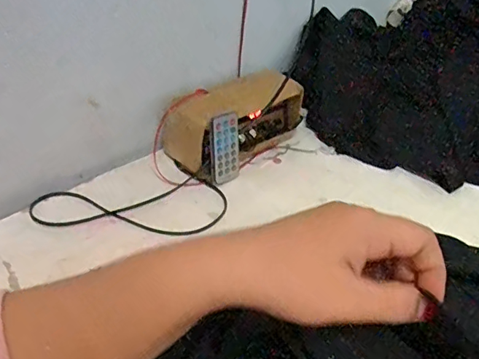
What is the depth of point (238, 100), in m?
0.592
